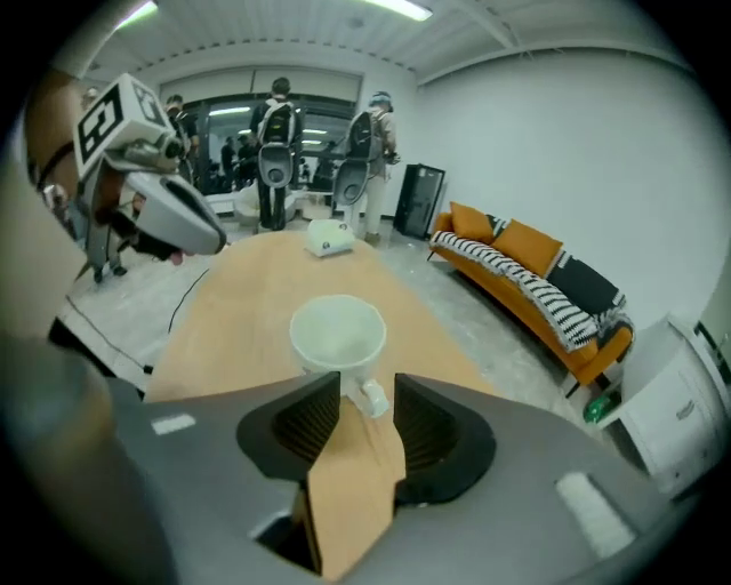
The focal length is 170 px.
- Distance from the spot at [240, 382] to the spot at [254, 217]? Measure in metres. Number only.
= 2.44
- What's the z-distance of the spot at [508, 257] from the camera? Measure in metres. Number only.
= 1.21
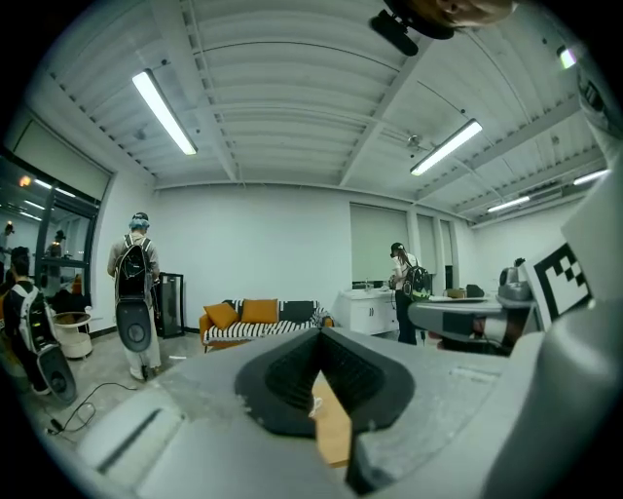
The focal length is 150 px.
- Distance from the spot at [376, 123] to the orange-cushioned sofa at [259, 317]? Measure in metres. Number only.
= 2.83
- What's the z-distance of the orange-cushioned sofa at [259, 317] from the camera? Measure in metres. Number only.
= 1.93
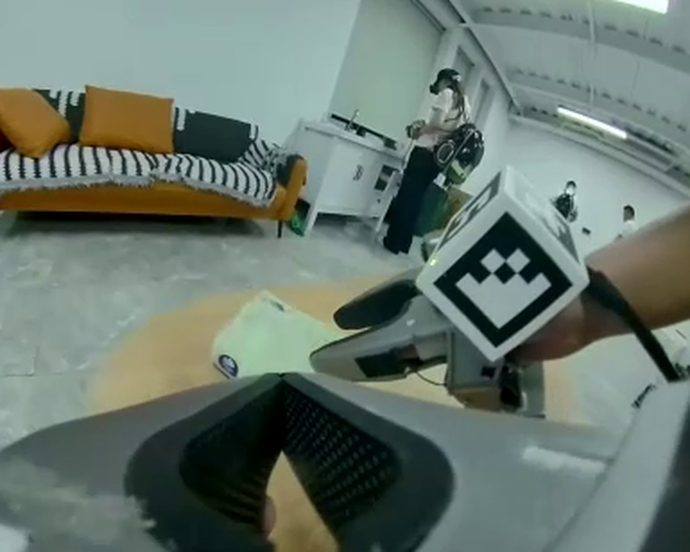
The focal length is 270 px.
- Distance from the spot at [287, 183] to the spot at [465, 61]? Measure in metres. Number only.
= 3.66
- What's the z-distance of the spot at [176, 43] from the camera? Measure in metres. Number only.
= 1.05
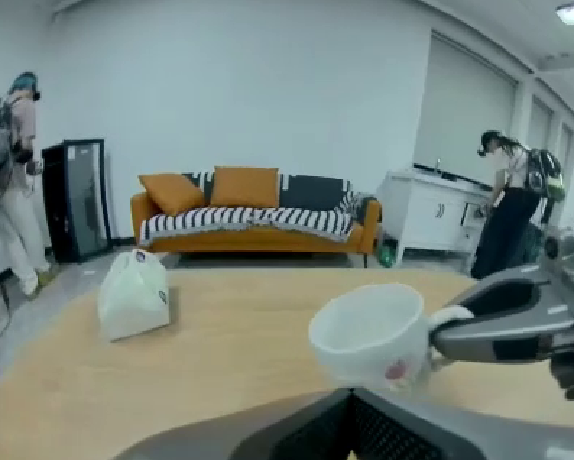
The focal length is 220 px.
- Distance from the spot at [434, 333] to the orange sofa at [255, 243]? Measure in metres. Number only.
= 1.40
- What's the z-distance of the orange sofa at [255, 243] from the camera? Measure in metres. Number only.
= 1.49
